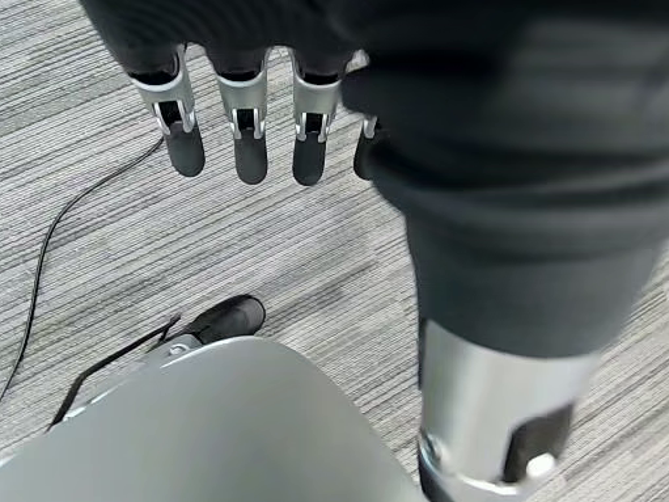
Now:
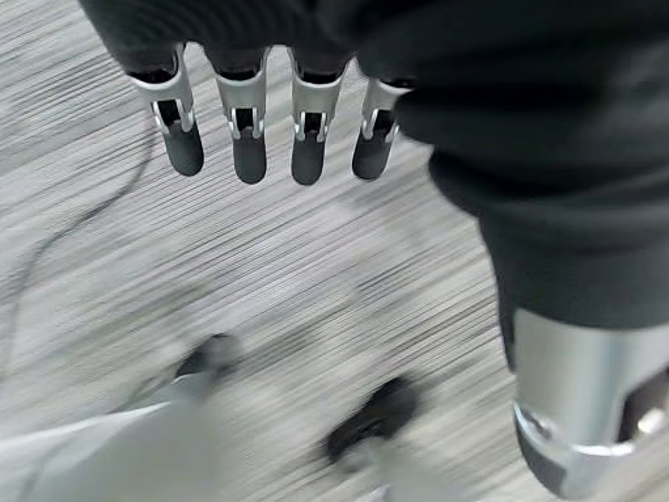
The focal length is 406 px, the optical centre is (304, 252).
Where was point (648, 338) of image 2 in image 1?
on the gripper
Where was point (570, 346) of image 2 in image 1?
on the gripper
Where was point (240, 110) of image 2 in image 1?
on the gripper
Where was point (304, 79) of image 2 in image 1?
on the gripper
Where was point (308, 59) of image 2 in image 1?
on the gripper
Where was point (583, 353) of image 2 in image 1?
on the gripper
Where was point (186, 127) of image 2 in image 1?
on the gripper
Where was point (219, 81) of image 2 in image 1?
on the gripper
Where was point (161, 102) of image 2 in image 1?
on the gripper
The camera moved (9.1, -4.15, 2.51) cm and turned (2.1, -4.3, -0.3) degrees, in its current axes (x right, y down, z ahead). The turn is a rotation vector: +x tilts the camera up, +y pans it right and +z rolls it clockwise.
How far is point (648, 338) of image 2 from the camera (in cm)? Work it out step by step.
In image 1: it moves with the camera, so can't triangulate
Estimated depth ≈ 7.4 cm
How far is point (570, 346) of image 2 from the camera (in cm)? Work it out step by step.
In image 1: it moves with the camera, so can't triangulate
Estimated depth ≈ 8.3 cm
